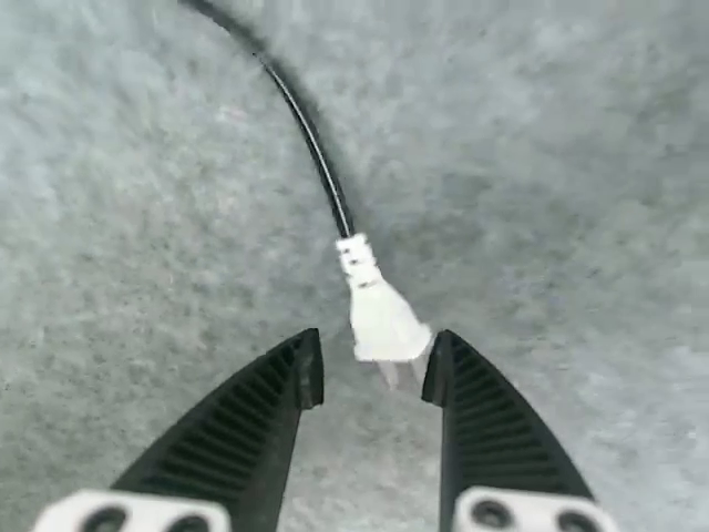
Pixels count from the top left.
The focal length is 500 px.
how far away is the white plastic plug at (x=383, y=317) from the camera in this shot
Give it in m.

Roughly 0.150 m.

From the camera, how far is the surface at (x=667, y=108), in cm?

The depth is 14.3 cm.

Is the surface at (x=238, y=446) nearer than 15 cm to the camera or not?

Yes.

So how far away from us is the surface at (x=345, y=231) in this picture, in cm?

I'd say 14.9 cm.

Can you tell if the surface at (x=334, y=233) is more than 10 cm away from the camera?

Yes.

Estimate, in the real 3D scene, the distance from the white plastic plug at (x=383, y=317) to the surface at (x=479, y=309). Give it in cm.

Looks like 3.6 cm.

